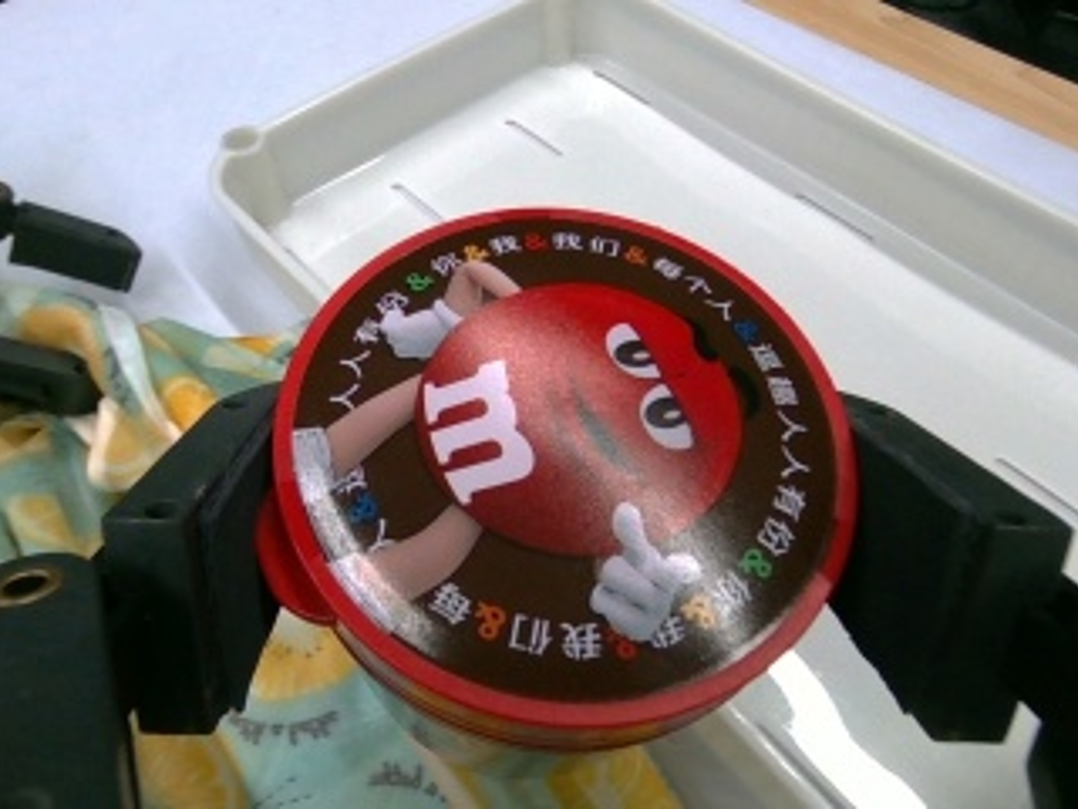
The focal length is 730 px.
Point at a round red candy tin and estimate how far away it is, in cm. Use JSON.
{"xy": [564, 514], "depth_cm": 8.2}
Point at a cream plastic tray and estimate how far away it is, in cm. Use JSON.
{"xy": [985, 315], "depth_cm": 25.6}
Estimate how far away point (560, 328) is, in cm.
9.5
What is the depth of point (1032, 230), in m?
0.241
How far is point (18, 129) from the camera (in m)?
0.341
